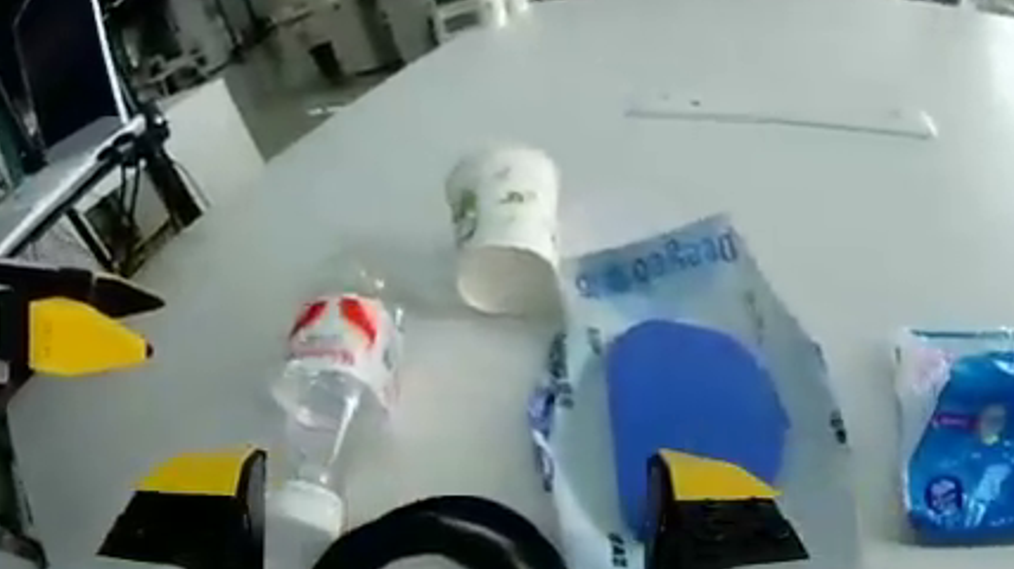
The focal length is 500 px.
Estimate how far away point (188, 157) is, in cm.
174.9
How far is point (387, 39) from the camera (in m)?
4.05
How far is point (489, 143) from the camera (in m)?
0.47
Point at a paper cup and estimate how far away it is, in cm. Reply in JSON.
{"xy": [501, 188], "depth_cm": 27.3}
